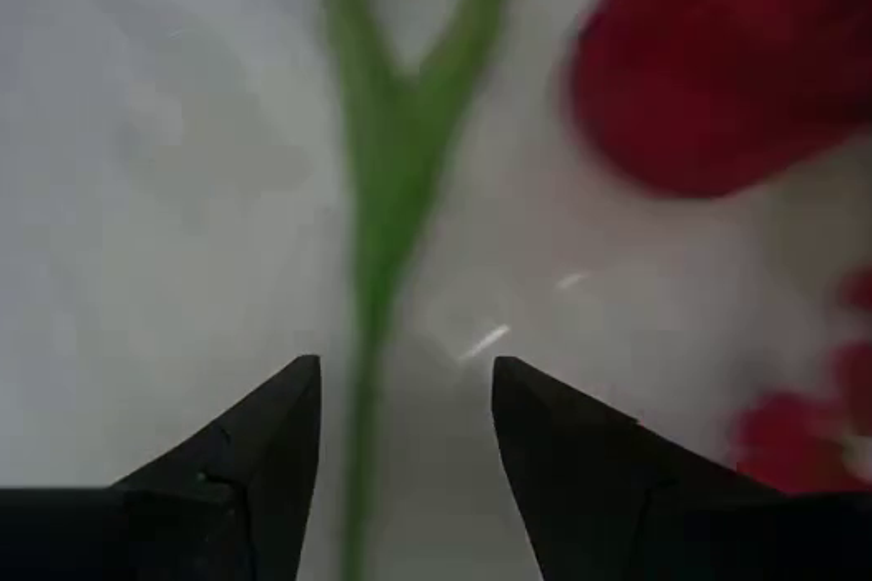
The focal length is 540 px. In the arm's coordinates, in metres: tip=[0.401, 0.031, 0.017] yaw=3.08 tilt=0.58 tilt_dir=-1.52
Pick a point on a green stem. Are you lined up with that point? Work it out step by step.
Green stem: pixel (380, 269)
Spot straight below the gripper: (418, 385)
Offset right in the image ≈ -0.009 m
Offset up in the image ≈ 0.027 m
Image right, in the arm's axes = (cos(yaw), sin(yaw)) = (cos(3.08), sin(3.08)) = (-0.998, 0.062)
Image up, in the arm's axes = (-sin(yaw), cos(yaw)) = (-0.062, -0.998)
Move = offset right * image right + offset up * image up = -0.009 * (-0.998, 0.062) + 0.027 * (-0.062, -0.998) = (0.007, -0.028) m
Goal = tip + move = (0.401, 0.031) + (0.007, -0.028) = (0.408, 0.003) m
Distance to move = sqrt(0.007^2 + (-0.028)^2) = 0.029 m
Lined up (within 0.02 m)? 0.029 >= 0.02, so no
